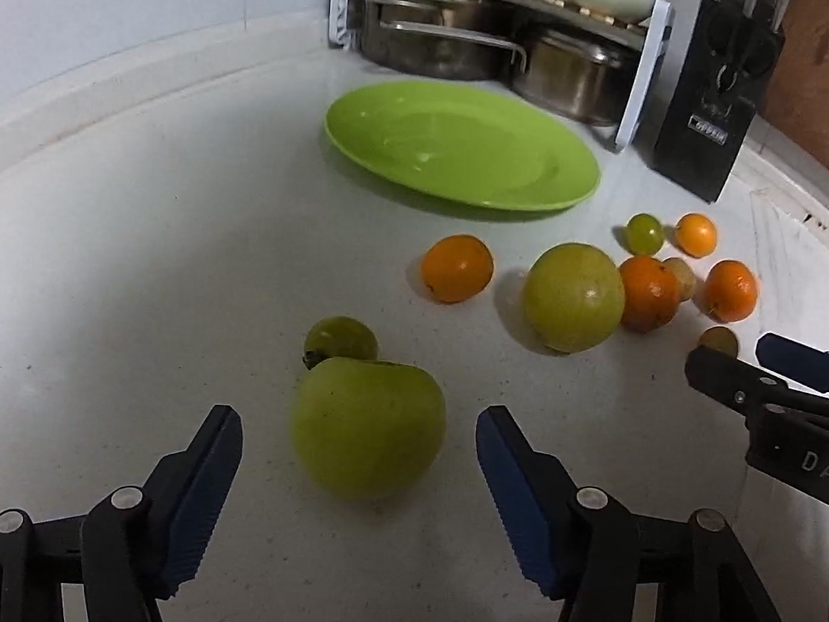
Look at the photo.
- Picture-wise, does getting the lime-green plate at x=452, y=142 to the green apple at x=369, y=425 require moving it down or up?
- Down
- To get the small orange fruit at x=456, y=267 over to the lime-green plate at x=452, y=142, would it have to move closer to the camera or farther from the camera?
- Farther
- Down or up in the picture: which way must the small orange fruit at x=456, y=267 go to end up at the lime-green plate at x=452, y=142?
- Up
